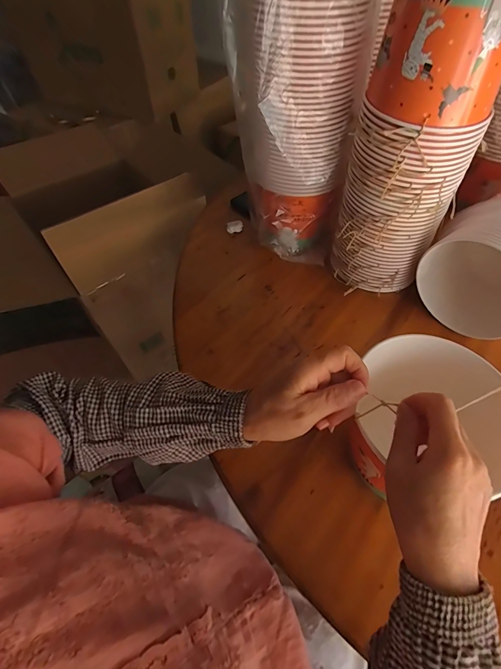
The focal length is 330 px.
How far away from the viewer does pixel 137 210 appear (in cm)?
71.9

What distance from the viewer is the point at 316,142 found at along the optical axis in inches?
18.47

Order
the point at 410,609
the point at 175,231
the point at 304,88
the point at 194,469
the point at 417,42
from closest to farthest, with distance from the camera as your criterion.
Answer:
the point at 410,609, the point at 417,42, the point at 304,88, the point at 194,469, the point at 175,231

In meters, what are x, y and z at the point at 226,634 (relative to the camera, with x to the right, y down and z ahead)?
(-0.024, 0.326, 0.402)

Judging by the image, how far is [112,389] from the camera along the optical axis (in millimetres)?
365

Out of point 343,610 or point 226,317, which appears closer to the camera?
point 343,610

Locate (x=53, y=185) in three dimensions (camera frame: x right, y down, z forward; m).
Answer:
(-0.672, -0.516, 1.144)

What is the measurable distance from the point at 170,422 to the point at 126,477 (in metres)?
0.422

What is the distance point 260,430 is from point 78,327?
153.0 centimetres

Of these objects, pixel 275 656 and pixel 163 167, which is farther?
pixel 163 167

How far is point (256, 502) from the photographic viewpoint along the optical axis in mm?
402

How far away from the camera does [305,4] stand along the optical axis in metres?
0.335

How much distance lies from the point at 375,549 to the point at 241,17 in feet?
2.096

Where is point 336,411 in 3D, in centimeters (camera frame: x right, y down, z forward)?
(7.4, 6.4, 28.6)

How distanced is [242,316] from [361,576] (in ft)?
1.226

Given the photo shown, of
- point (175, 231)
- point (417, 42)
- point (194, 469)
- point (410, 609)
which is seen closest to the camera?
point (410, 609)

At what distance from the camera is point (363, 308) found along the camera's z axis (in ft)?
1.851

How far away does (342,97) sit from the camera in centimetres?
43.0

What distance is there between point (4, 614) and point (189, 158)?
1.582 metres

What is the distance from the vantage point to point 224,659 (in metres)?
0.369

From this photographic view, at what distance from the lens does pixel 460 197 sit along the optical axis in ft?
2.204

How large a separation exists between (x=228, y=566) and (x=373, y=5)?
76.1 cm

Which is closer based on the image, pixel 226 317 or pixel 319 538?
pixel 319 538
